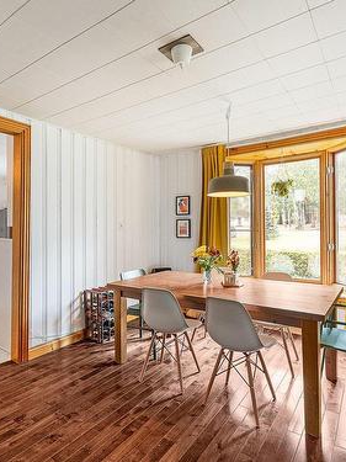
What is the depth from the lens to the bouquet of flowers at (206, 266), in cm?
295.1
